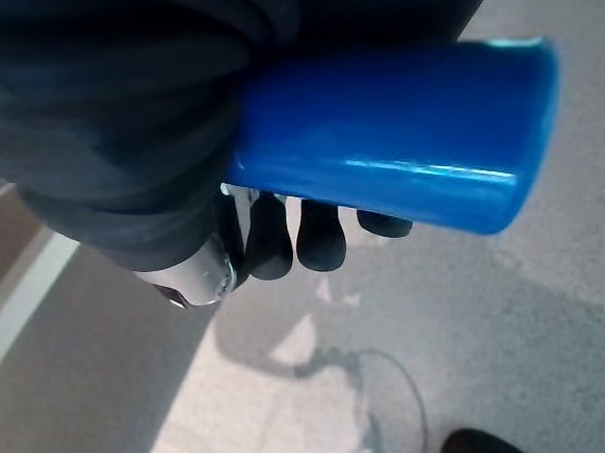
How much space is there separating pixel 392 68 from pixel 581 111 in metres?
0.62

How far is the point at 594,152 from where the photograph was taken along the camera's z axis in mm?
480

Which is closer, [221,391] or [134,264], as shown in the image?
[134,264]

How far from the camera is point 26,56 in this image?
0.04m

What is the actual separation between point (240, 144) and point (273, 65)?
0.02 m

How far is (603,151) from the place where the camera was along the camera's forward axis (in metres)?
0.48

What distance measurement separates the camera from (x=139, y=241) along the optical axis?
0.07 meters

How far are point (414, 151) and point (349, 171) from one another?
0.043 ft

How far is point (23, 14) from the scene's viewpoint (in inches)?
1.54

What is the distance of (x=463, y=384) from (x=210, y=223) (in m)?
0.37

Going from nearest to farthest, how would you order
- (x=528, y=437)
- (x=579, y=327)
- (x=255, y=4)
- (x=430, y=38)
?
(x=255, y=4) → (x=430, y=38) → (x=528, y=437) → (x=579, y=327)

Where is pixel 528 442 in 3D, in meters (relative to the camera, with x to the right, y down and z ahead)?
(0.219, 0.210, 0.318)

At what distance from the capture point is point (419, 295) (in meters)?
0.41

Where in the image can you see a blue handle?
(390, 128)

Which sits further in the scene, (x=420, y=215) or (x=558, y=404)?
(x=558, y=404)

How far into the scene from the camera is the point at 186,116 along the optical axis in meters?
0.06

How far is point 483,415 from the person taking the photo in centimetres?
33.7

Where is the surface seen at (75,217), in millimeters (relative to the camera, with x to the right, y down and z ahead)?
(-45, -2, 63)
